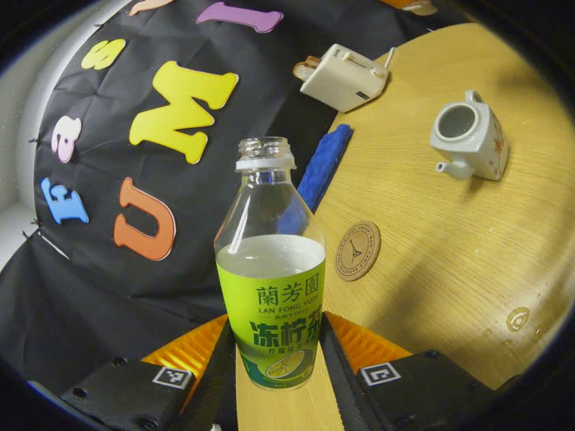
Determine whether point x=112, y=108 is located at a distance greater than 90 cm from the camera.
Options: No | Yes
No
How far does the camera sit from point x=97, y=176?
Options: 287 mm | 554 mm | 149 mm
554 mm
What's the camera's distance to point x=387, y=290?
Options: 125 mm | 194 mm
194 mm
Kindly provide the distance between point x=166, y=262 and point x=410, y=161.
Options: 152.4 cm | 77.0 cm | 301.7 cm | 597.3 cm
77.0 cm
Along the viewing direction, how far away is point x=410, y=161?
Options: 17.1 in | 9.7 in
9.7 in
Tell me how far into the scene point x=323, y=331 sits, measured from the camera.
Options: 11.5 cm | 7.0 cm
11.5 cm
